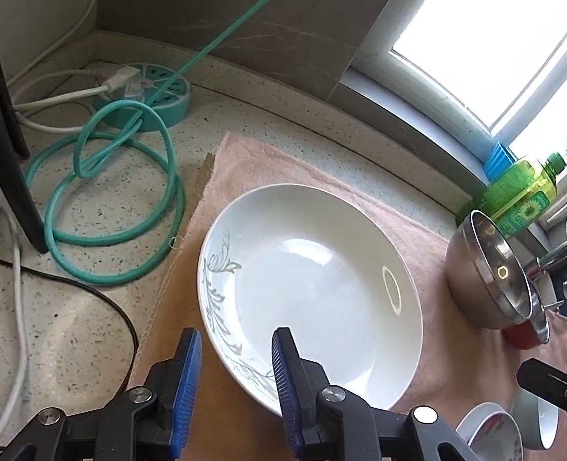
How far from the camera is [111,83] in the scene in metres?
0.224

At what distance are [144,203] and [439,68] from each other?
562 millimetres

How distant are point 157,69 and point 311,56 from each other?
198mm

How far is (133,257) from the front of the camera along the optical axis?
0.214m

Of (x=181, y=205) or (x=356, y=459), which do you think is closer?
(x=356, y=459)

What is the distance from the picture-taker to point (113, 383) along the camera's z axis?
0.158 meters

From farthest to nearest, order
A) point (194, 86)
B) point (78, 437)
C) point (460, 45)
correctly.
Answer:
point (460, 45) → point (194, 86) → point (78, 437)

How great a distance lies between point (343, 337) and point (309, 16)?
1.182 ft

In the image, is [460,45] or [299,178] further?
[460,45]

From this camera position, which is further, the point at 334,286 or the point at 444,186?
the point at 444,186

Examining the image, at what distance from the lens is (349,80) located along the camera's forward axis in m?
0.412

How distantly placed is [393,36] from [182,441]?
22.28 inches

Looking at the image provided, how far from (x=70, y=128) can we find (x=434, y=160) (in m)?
0.502

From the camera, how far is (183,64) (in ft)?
1.178

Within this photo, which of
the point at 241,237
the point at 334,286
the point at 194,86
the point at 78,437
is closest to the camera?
the point at 78,437

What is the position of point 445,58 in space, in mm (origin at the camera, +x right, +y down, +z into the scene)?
(316, -327, 454)

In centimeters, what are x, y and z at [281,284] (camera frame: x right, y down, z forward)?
(-0.1, 3.8, 21.6)

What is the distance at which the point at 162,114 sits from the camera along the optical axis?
289 mm

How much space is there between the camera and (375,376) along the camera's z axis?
198 millimetres

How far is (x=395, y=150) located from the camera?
0.445 meters

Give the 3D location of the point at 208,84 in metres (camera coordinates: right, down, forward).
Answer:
(-0.097, -0.205, 0.383)

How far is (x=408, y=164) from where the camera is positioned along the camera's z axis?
0.461 m

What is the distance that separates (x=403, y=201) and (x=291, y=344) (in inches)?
15.59
